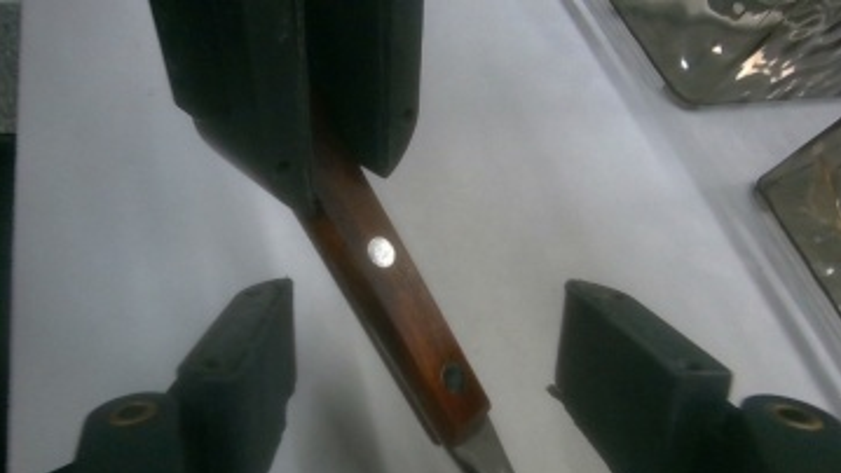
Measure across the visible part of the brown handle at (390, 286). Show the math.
Actual span ≈ 1.3 cm
Endpoints: (355, 307), (416, 272)
Apparent span = √((416 − 355)² + (307 − 272)²) = 70 px
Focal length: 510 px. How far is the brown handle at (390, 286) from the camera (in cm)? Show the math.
Depth = focal length × actual span / apparent span = 510 × 1.3 / 70 = 9.5 cm
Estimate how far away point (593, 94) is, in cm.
20.6
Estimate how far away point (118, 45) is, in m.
0.163
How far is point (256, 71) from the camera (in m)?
0.067
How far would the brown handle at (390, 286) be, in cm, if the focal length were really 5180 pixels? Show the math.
Depth = focal length × actual span / apparent span = 5180 × 1.3 / 70 = 96.2 cm
